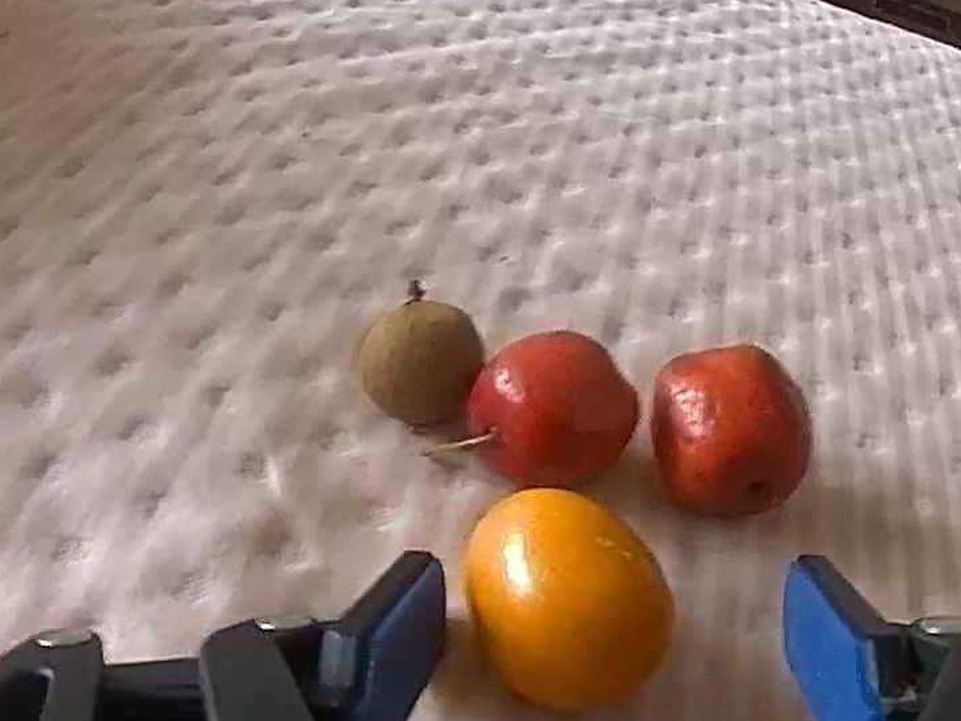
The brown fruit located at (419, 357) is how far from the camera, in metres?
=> 0.195
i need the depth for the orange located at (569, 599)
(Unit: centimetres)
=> 15.1
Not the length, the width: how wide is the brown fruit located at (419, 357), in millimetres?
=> 24
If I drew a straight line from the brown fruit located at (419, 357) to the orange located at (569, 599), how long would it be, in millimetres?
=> 65
